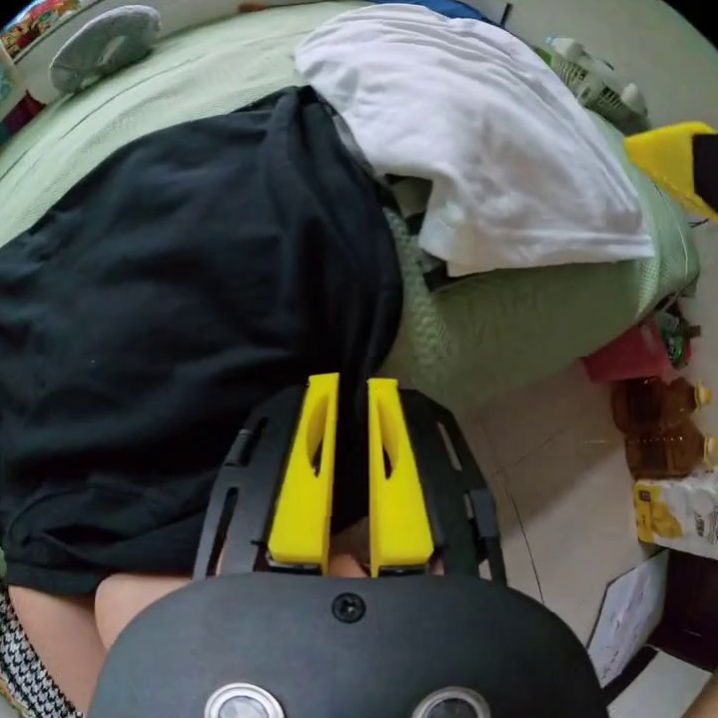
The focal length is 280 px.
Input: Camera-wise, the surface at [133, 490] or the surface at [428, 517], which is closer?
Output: the surface at [428, 517]
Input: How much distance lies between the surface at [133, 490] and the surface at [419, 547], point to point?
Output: 24.0 cm
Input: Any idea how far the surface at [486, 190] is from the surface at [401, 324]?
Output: 11.9 cm
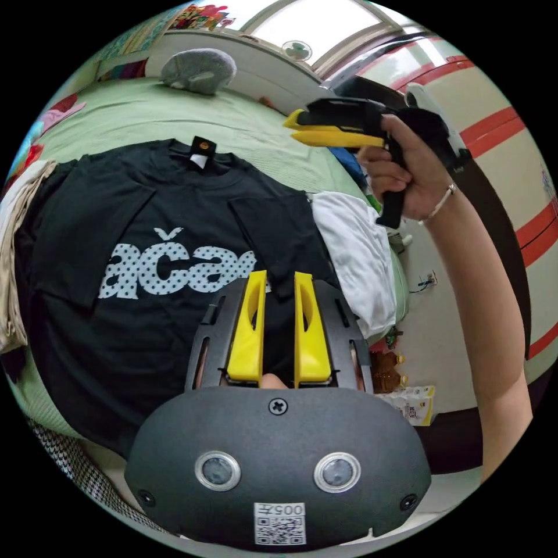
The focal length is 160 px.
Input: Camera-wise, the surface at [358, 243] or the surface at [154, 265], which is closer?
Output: the surface at [154, 265]
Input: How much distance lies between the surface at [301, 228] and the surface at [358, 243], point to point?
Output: 14.4 cm
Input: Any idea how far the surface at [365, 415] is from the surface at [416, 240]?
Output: 127.4 cm
